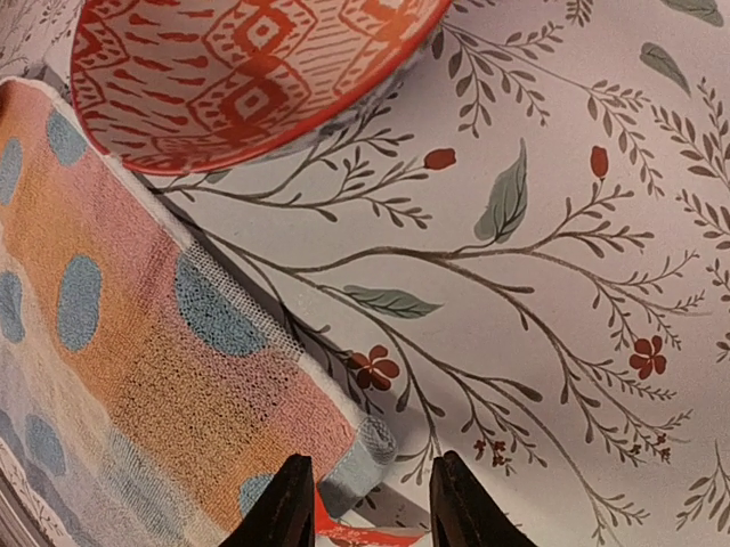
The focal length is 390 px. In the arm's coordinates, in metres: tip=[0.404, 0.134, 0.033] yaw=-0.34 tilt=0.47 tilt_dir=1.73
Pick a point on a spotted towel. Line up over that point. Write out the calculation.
Spotted towel: pixel (155, 396)
Spot straight below the gripper: (390, 429)
Error right in the picture ≈ -0.102 m
Error up in the picture ≈ 0.000 m
Picture right, in the arm's axes = (cos(yaw), sin(yaw)) = (cos(-0.34), sin(-0.34)) = (0.943, -0.333)
Picture up, in the arm's axes = (-sin(yaw), cos(yaw)) = (0.333, 0.943)
Move = error right * picture right + error up * picture up = -0.102 * (0.943, -0.333) + 0.000 * (0.333, 0.943) = (-0.096, 0.034) m
Goal = tip + move = (0.404, 0.134) + (-0.096, 0.034) = (0.308, 0.168) m
Distance to move = sqrt((-0.096)^2 + 0.034^2) = 0.102 m
Lined up already (within 0.02 m)? 0.102 >= 0.02, so no
